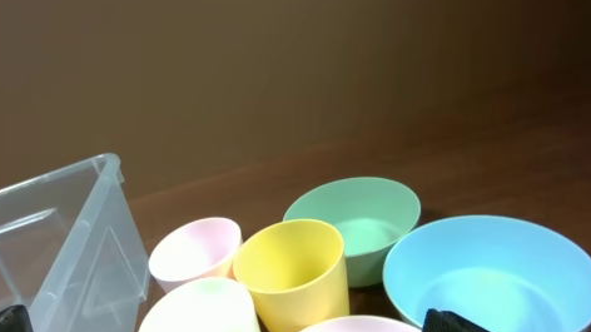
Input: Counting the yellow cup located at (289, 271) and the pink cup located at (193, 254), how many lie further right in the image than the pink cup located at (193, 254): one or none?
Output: one
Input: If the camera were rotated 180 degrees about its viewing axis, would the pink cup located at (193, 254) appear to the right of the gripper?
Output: yes
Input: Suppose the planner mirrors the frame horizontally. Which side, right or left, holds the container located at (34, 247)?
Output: right
